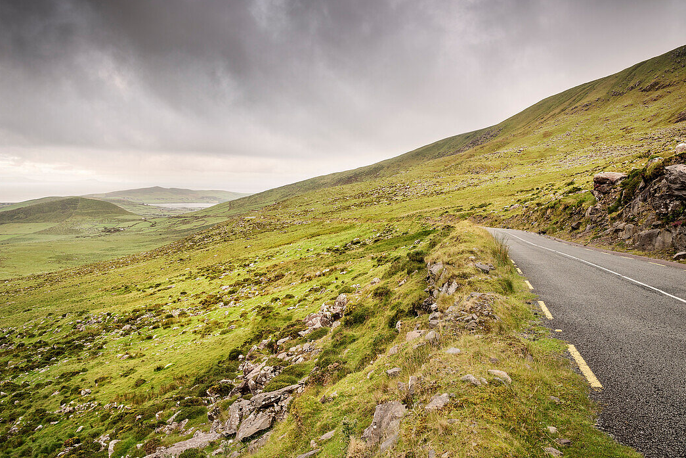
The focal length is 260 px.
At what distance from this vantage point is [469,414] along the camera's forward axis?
5.59 metres

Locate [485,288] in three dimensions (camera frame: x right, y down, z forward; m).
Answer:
(6.52, 2.76, 12.24)

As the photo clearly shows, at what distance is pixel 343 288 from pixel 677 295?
18044mm

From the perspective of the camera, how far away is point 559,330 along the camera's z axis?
9660mm

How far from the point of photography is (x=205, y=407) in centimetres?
1337

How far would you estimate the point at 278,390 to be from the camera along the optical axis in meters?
11.5

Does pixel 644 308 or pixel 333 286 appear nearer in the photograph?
pixel 644 308

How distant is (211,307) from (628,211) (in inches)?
1762

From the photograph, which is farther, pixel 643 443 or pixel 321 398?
pixel 321 398

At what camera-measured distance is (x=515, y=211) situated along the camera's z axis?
48056 mm

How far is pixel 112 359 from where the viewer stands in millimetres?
23156

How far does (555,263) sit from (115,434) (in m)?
29.0

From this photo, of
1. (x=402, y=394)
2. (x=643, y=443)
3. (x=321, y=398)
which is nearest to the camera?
(x=643, y=443)

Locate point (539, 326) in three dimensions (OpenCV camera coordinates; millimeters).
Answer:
(7285, 3679, 9967)

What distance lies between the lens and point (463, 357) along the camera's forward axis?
7.63m

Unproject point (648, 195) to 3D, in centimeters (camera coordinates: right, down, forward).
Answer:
(2671, -286, 2364)

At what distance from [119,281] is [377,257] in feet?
193

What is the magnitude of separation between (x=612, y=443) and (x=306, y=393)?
880 centimetres

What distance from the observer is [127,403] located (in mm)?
16203

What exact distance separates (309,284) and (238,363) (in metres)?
11.7

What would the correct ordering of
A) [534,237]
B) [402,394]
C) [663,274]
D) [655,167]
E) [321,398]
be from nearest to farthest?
[402,394], [321,398], [663,274], [655,167], [534,237]

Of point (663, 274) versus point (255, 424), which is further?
point (663, 274)

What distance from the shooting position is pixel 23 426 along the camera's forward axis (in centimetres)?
1625
